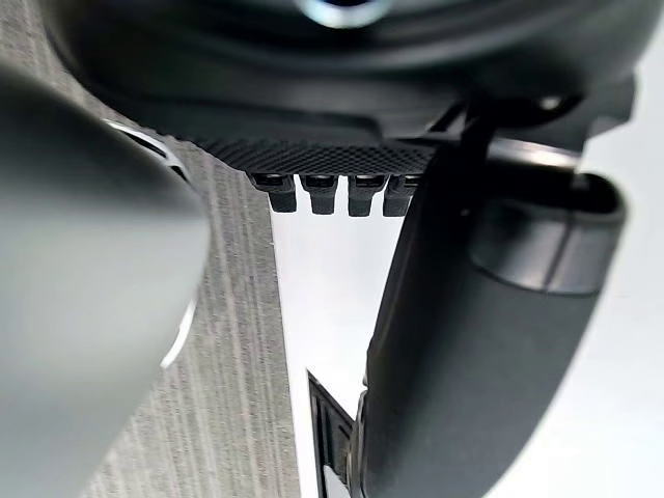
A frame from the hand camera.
Q1. How far does point x=5, y=313 lie from the point of view of this shot?
A1. 91 mm

Q2. At what distance from the camera does point x=102, y=78 appear?
A2. 46 mm

Q3. Based on this photo, what's the distance between point x=624, y=162 and point x=5, y=313?
A3. 229 mm

Q4. Distance from camera to point x=336, y=388 minus distance to point x=237, y=59: what is it?
A4. 420 mm

